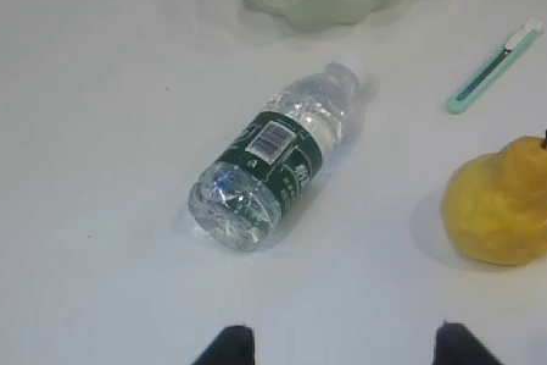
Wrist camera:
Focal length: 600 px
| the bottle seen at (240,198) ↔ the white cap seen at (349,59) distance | 16 cm |
